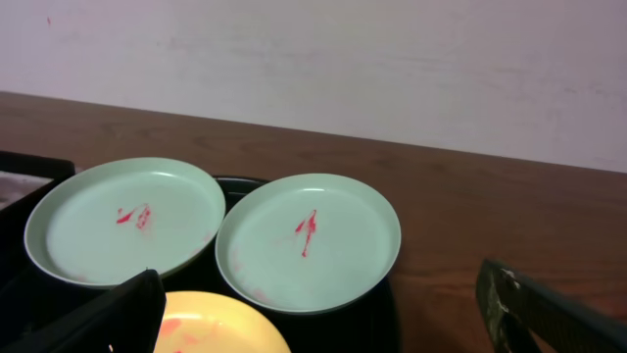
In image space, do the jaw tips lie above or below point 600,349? Above.
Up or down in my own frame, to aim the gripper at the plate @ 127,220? Down.
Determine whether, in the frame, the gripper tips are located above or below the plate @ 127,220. Below.
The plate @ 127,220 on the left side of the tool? Yes.
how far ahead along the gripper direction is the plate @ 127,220 21.2 cm.
